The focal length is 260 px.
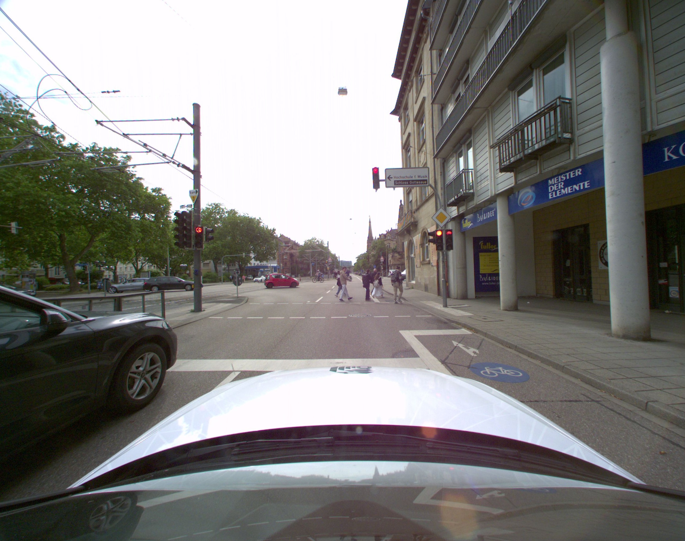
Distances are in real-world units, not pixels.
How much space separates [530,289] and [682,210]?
17.9 ft

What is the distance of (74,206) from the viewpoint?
81.0 ft

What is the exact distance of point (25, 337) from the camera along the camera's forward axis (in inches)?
75.0

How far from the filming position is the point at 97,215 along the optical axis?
27549 millimetres

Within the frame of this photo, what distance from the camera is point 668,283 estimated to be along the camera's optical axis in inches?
319

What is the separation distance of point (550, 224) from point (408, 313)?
26.7ft

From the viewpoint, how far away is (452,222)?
12.6m

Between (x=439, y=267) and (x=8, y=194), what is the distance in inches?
1377

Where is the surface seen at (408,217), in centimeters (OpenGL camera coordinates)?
(440, 369, -1850)

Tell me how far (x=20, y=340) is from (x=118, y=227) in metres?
36.0

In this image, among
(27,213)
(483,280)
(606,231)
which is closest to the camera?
(606,231)

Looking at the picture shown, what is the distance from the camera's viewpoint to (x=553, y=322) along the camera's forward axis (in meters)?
6.35

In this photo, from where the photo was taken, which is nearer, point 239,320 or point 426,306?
point 239,320

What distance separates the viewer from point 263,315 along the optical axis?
908 centimetres

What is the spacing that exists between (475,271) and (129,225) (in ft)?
120

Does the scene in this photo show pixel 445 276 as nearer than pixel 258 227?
Yes

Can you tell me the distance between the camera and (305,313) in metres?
9.28

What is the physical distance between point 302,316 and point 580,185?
8.27 metres

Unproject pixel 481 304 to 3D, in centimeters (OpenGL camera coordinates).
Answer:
(539, -140, -1027)

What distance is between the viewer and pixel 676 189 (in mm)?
6953

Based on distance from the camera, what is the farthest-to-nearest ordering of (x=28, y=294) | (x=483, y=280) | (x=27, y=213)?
1. (x=27, y=213)
2. (x=483, y=280)
3. (x=28, y=294)

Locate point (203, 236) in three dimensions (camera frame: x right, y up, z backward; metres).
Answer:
(-5.44, 1.22, -9.69)

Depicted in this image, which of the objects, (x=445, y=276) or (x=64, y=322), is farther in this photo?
(x=445, y=276)
